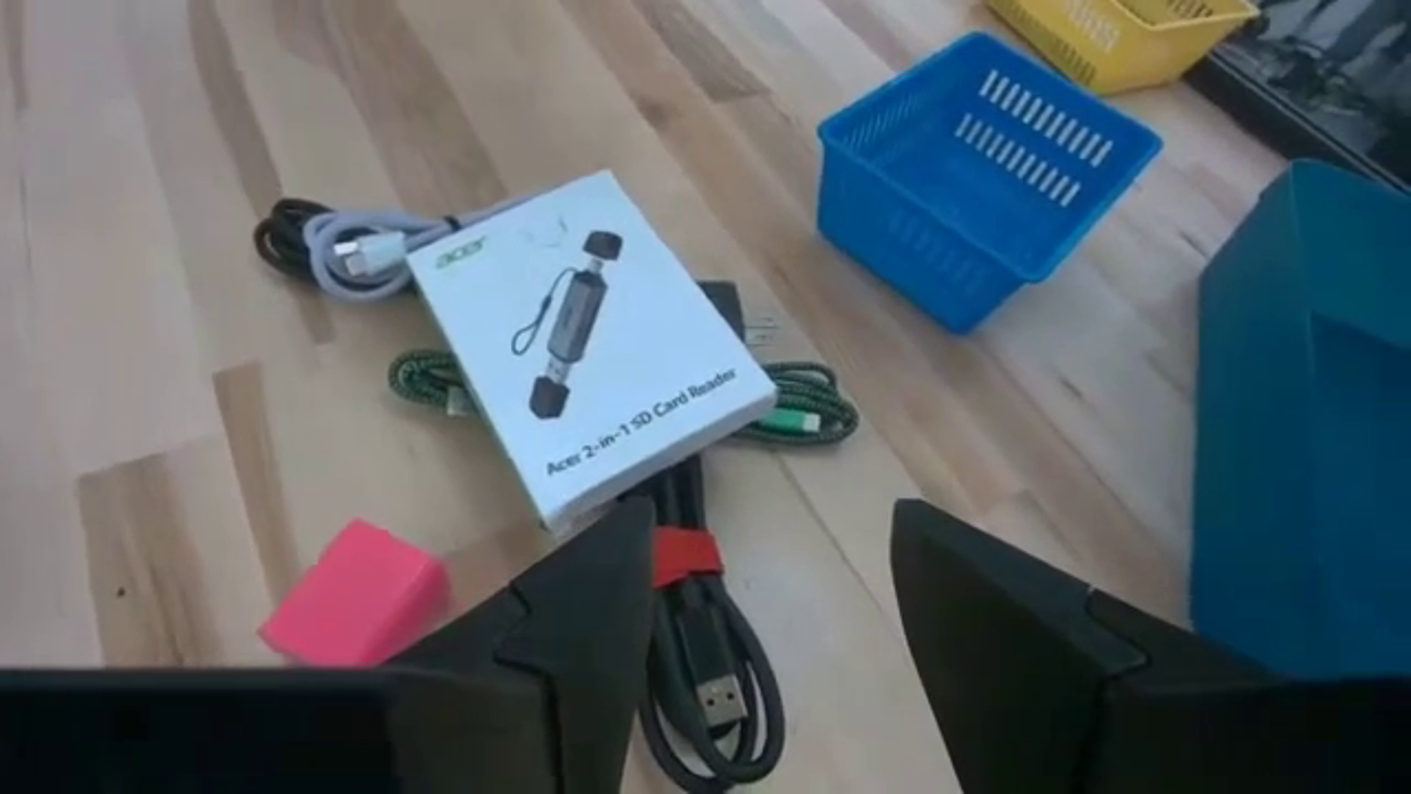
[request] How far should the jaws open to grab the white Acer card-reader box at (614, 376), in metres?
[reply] Roughly 0.084 m
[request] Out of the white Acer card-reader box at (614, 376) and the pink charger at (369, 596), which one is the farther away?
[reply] The white Acer card-reader box
